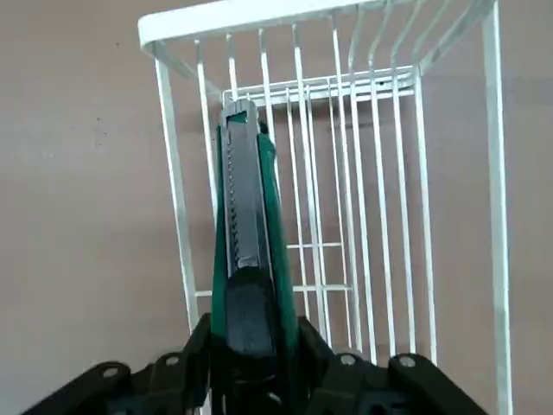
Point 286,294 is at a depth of 13 cm.
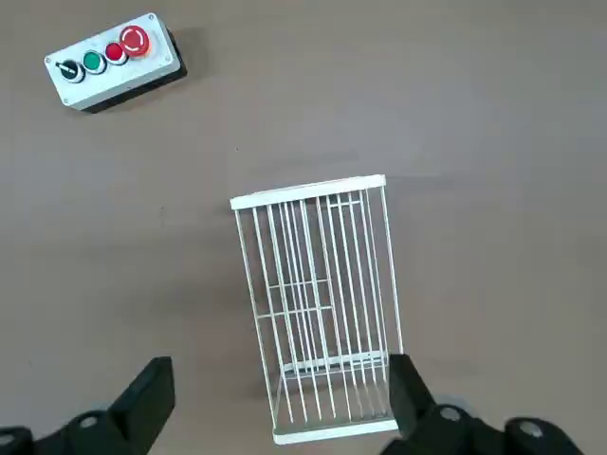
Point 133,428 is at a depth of 11 cm.
